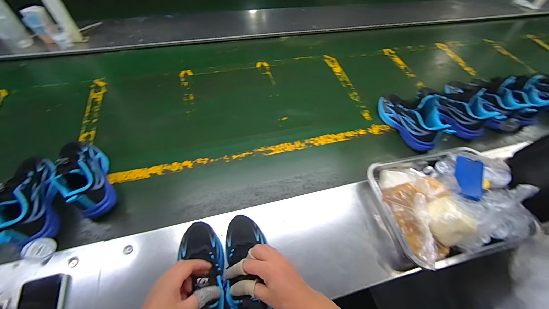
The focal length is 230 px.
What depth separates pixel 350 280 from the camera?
50.5cm

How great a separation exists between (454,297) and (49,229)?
122.3 cm

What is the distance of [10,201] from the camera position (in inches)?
18.49

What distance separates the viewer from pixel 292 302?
0.336 meters

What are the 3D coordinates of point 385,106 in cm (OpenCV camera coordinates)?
(38.4, -16.7, 80.1)

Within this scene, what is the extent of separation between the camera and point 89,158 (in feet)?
1.870

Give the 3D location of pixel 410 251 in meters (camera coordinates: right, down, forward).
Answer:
(0.291, 0.208, 0.496)

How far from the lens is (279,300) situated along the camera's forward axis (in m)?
0.337

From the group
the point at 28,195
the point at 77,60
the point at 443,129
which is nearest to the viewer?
the point at 28,195

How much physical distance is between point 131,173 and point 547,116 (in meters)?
1.413

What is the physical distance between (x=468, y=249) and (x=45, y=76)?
1.455 meters

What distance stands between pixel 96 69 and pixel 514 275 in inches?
62.02

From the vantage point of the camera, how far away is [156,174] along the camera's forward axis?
0.641 m

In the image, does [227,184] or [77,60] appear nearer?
[227,184]

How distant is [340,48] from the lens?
1.088m

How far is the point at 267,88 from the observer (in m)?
0.881

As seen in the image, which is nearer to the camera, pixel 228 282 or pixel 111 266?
pixel 228 282

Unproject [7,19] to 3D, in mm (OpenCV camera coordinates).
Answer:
(-936, -471, 813)

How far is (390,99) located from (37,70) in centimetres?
131.6

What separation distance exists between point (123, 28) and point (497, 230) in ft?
4.773

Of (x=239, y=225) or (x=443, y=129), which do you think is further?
(x=443, y=129)

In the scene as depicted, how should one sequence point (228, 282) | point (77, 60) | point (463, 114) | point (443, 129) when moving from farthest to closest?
point (77, 60), point (463, 114), point (443, 129), point (228, 282)

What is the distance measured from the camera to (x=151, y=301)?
31.4 centimetres
